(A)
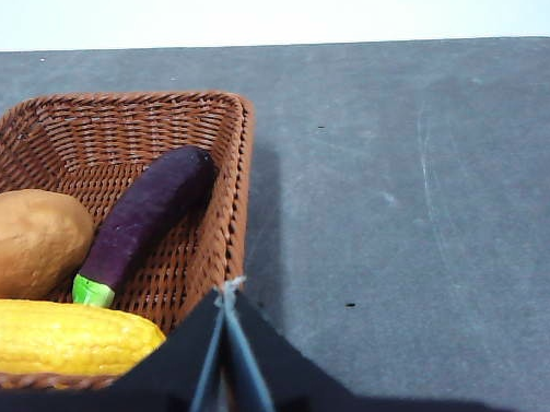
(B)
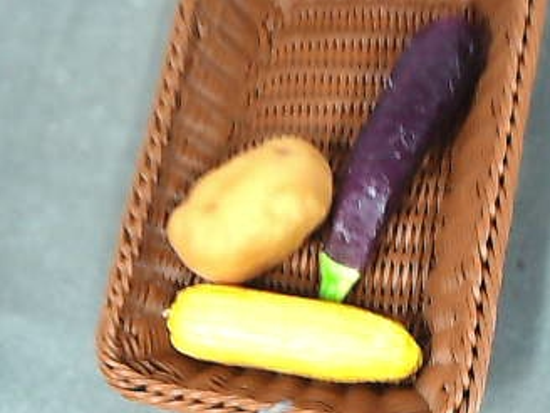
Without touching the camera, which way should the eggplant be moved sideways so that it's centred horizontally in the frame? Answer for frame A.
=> Right
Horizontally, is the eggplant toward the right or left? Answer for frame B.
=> Right
